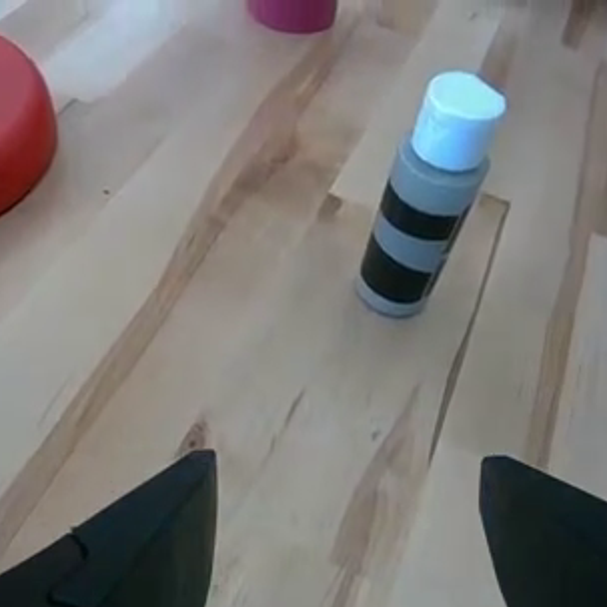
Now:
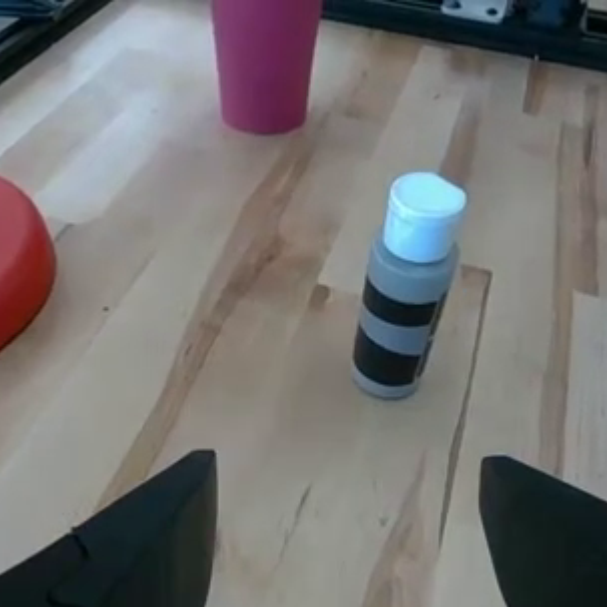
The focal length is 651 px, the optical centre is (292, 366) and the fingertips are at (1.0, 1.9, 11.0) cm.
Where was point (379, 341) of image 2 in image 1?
[391, 253]
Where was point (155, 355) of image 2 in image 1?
[156, 242]
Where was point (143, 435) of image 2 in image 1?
[136, 322]
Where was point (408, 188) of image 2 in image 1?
[447, 87]
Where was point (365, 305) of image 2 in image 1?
[382, 213]
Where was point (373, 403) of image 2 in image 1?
[376, 318]
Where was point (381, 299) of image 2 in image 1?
[401, 206]
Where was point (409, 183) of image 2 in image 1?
[449, 81]
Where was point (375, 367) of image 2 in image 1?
[383, 281]
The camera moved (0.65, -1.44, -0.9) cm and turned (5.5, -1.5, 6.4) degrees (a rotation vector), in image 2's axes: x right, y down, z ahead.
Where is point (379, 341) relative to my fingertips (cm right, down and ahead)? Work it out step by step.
Same point in image 1: (391, 253)
Lens distortion: small
Corrected for the turn = (391, 253) rotated by (-5.5, 1.5, -6.4) degrees = (397, 305)
Shift in y = 305 - 341 = -36 px
Pixels from centre = 305 - 366 = -61 px
Depth = (focal length × move down - pixels from centre × move ahead) / shift = (651 × (-1.44) - (-61) × (-0.9)) / (-36) = (-937.44 - 54.9) / (-36) = -992.34 / (-36) = 27.6 cm
Right of the camera = (x - centre x) × depth / focal length = (379 - 292) × 27.6 / 651 = 3.7 cm
Down from the camera = (y - centre y) × depth / focal length = (341 - 366) × 27.6 / 651 = -1.1 cm
Offset = (right, down, depth) - fingertips = (3.7, -1.1, 27.6) - (1.0, 1.9, 11.0) = (2.7, -3.0, 16.6) cm
Between the fingers? no
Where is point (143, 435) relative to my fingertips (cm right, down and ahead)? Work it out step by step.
Same point in image 1: (136, 322)
Lens distortion: small
Corrected for the turn = (136, 322) rotated by (-5.5, 1.5, -6.4) degrees = (154, 401)
Shift in y = 401 - 435 = -34 px
Pixels from centre = 401 - 366 = 35 px
Depth = (focal length × move down - pixels from centre × move ahead) / shift = (651 × (-1.44) - 35 × (-0.9)) / (-34) = (-937.44 - (-31.5)) / (-34) = -905.94 / (-34) = 26.6 cm
Right of the camera = (x - centre x) × depth / focal length = (143 - 292) × 26.6 / 651 = -6.1 cm
Down from the camera = (y - centre y) × depth / focal length = (435 - 366) × 26.6 / 651 = 2.8 cm
Offset = (right, down, depth) - fingertips = (-6.1, 2.8, 26.6) - (1.0, 1.9, 11.0) = (-7.1, 0.9, 15.6) cm
Between the fingers? no
